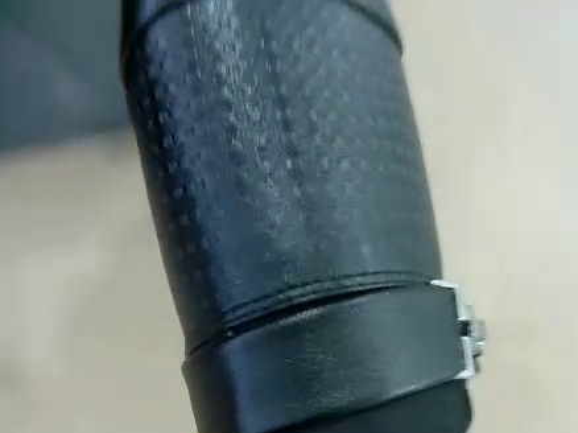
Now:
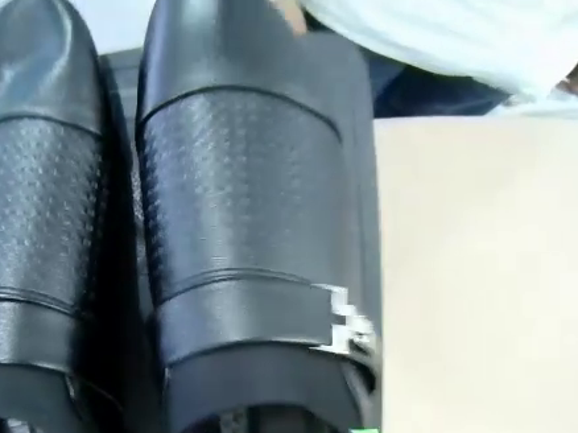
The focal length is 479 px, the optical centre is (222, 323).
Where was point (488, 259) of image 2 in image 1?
out of view
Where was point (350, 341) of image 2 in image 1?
moved
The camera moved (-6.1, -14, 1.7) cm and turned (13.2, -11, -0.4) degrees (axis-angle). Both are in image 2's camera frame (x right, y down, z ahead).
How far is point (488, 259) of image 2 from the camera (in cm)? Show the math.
In image 1: out of view, so can't triangulate
Depth by eye ≈ 31.7 cm
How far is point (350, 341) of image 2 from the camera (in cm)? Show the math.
In image 1: it moved, so can't triangulate
Depth by eye ≈ 15.2 cm
